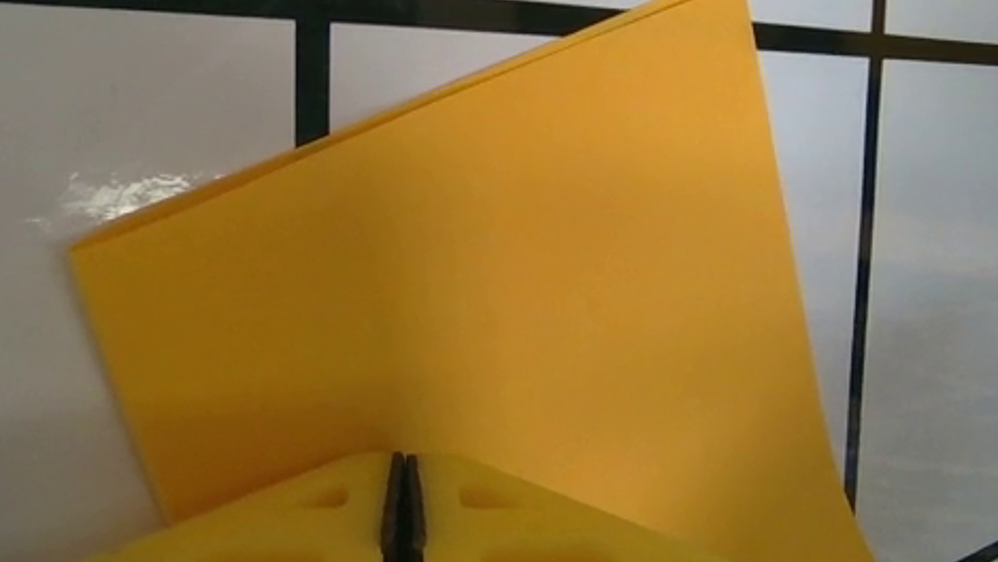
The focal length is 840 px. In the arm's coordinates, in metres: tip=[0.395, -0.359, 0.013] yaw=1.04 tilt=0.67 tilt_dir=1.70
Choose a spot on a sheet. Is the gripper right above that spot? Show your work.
Sheet: pixel (526, 265)
Spot straight below the gripper: (395, 483)
Error right in the picture ≈ 0.018 m
Error up in the picture ≈ 0.023 m
Picture right, in the arm's axes = (cos(yaw), sin(yaw)) = (cos(1.04), sin(1.04)) = (0.506, 0.862)
Picture up, in the arm's axes = (-sin(yaw), cos(yaw)) = (-0.862, 0.506)
Move = error right * picture right + error up * picture up = 0.018 * (0.506, 0.862) + 0.023 * (-0.862, 0.506) = (-0.011, 0.027) m
New position = tip + move = (0.395, -0.359) + (-0.011, 0.027) = (0.384, -0.332) m
Length of the move = sqrt((-0.011)^2 + 0.027^2) = 0.029 m
Lined up (within 0.02 m)? 0.029 >= 0.02, so no
